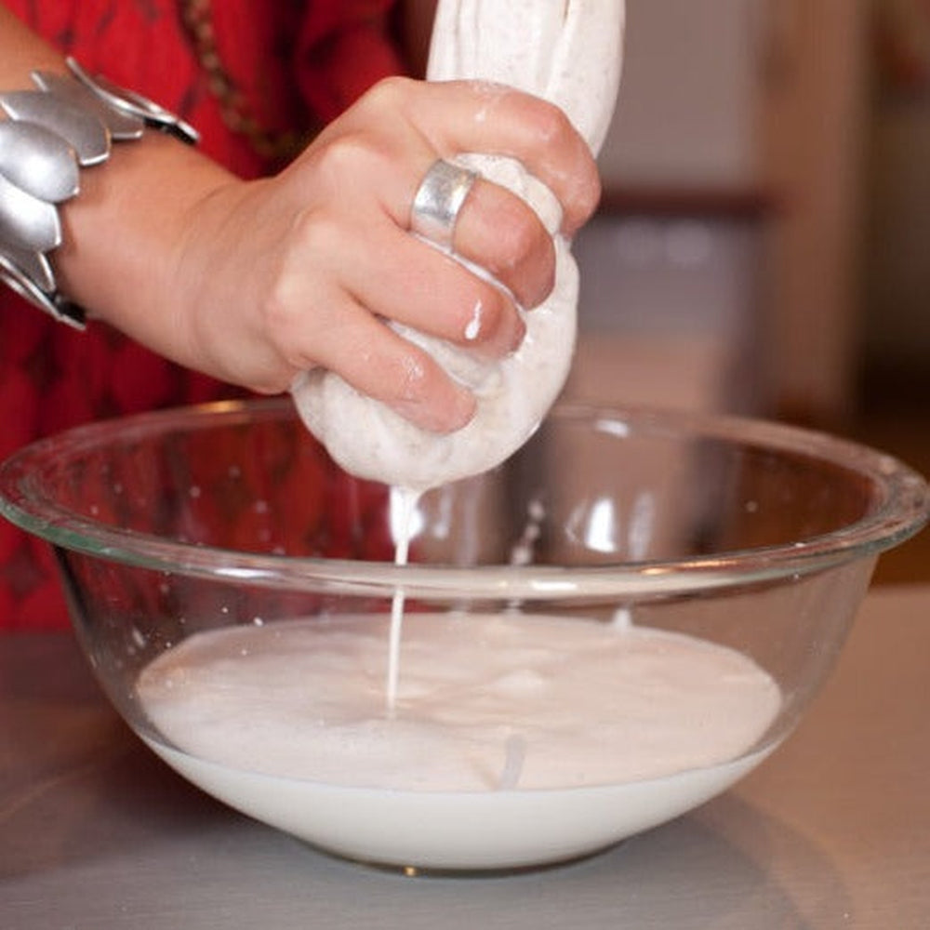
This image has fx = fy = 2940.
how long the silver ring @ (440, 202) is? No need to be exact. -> 0.02 metres
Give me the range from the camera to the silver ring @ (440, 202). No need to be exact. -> 0.78 metres
